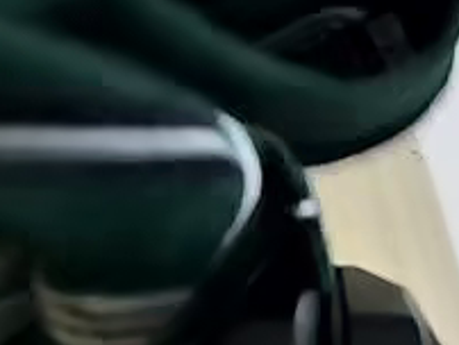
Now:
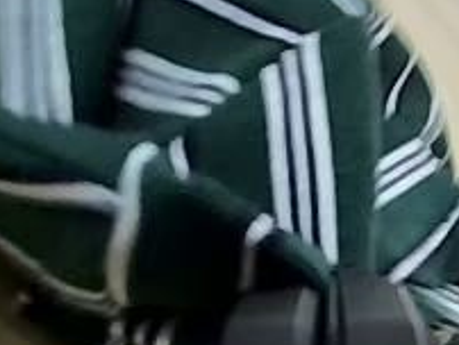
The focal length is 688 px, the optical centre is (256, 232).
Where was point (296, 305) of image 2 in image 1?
on the gripper
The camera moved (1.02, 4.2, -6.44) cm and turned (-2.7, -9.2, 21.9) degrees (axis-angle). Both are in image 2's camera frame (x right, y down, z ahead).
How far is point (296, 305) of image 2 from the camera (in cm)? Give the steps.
Same point in image 1: it moves with the camera, so can't triangulate
Estimated depth ≈ 8.1 cm
